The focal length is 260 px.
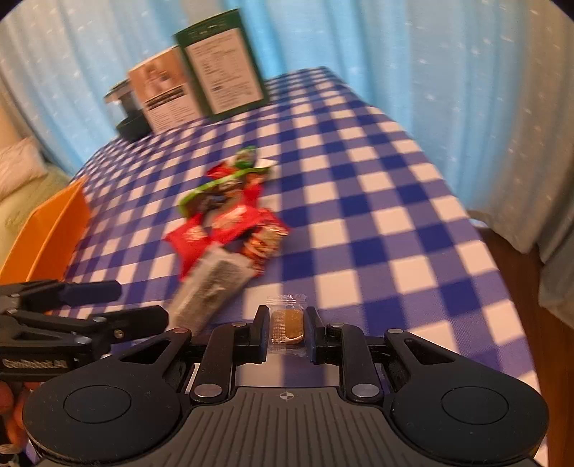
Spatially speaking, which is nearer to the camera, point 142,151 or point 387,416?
point 387,416

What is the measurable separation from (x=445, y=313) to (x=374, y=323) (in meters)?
0.05

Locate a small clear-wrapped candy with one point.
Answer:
[289, 323]

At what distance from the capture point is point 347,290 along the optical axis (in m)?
0.19

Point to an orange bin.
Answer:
(47, 234)

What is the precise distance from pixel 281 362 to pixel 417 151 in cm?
25.8

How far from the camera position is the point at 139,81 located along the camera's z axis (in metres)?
0.45

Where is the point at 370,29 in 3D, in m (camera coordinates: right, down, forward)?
(0.225, -0.588, 0.516)

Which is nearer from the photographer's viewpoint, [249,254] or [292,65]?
[249,254]

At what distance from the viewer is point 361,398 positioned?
0.179 feet

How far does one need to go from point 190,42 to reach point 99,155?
0.54 m

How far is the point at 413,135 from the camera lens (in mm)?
730

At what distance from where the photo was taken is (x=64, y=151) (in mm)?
1065

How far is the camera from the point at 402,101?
65.8 centimetres

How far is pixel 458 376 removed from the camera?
0.06m

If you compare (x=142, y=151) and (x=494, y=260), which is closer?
(x=142, y=151)

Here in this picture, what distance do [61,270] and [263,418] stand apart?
41.8cm

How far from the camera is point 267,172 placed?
280 mm

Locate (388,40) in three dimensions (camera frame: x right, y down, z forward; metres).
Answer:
(0.273, -0.558, 0.519)
